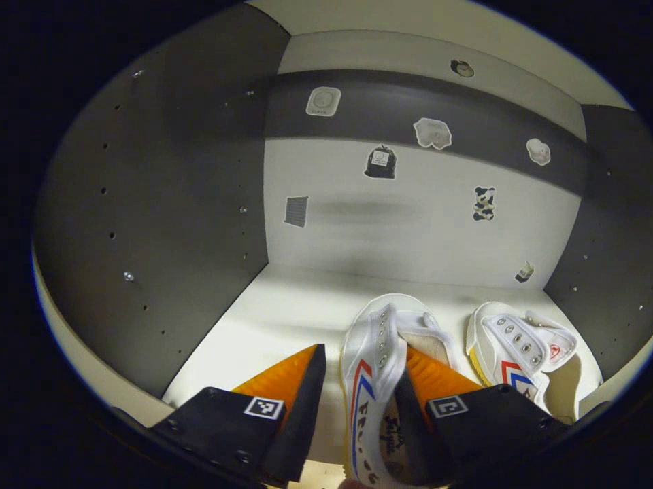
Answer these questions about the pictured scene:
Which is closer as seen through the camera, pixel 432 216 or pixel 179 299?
pixel 179 299

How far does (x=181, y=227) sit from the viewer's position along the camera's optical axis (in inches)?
5.92

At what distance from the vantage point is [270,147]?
25.3 centimetres

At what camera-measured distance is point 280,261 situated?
348 millimetres

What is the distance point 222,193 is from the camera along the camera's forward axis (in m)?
0.199

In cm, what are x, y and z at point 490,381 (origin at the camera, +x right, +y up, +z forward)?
(13.5, -13.7, 10.9)

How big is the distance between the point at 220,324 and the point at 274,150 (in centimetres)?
24.9

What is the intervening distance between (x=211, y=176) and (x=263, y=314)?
7.04 inches

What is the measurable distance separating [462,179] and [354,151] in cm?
14.2

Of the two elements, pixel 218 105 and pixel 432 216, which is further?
pixel 432 216

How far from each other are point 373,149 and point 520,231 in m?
0.256

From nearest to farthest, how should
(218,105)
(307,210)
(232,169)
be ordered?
(218,105) → (232,169) → (307,210)

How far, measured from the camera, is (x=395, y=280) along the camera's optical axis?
318 millimetres

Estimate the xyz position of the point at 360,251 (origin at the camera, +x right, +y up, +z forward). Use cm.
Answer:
(4.8, -1.2, 31.0)

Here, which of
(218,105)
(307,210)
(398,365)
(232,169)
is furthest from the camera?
(307,210)

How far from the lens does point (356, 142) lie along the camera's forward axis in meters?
0.229

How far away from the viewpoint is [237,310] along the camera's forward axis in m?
0.239

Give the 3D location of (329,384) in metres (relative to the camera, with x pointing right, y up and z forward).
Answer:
(-0.002, -0.136, 0.151)

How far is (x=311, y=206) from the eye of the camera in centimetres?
28.8

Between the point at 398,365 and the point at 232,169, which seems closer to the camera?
the point at 398,365

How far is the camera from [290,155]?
0.834 feet

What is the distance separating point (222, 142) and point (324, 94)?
13.3 centimetres

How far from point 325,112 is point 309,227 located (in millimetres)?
178
